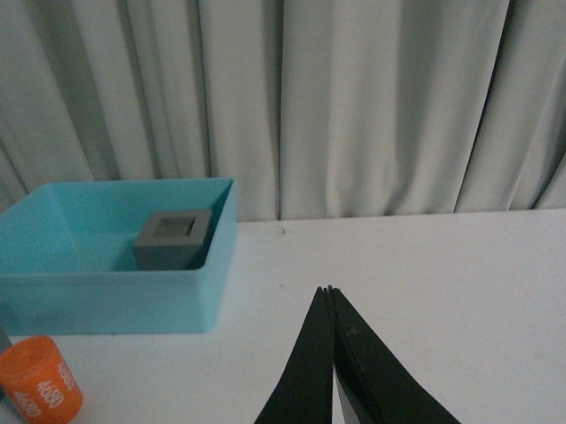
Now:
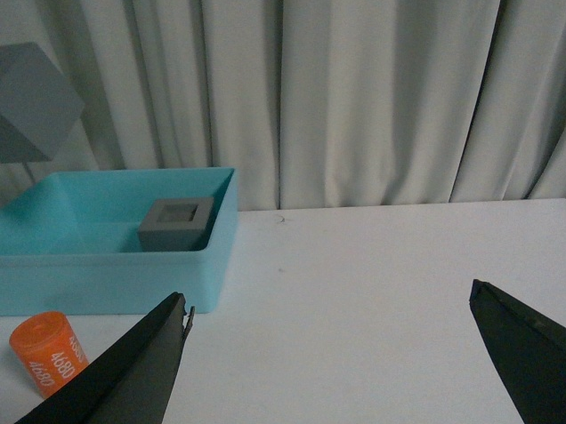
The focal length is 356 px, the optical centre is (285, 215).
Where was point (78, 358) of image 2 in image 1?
[67, 386]
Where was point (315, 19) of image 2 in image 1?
[317, 25]
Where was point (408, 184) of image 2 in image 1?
[412, 193]
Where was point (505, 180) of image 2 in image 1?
[511, 189]
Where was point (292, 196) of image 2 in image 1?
[292, 206]
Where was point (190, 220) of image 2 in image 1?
[188, 234]
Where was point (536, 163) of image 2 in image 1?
[543, 171]
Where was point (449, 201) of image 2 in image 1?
[454, 211]
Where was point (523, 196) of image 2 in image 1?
[530, 206]
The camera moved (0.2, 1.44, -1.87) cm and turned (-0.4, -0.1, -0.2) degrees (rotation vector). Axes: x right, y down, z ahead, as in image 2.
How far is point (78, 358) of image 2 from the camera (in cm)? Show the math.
In image 1: (67, 386)
Lens distortion: small
With the camera's turn undone = (67, 386) rotated by (0.4, 0.1, 0.2) degrees = (68, 382)
Disparity in y = 382 − 358 = 24 px
Pixels from centre = 382 − 215 = 167 px
Depth = (focal length × move down − pixels from centre × move ahead) ÷ disparity = (356 × 1.44 − 167 × (-1.87)) ÷ 24 = (512.64 − (-312.29)) ÷ 24 = 824.93 ÷ 24 = 34.4 cm
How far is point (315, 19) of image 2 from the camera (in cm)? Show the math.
In image 1: (317, 25)
Lens distortion: small
With the camera's turn undone = (317, 25) rotated by (0.4, 0.1, 0.2) degrees = (318, 22)
Disparity in x = 318 − 315 = 3 px, too small to triangulate
Depth by eye ≈ 48.2 cm
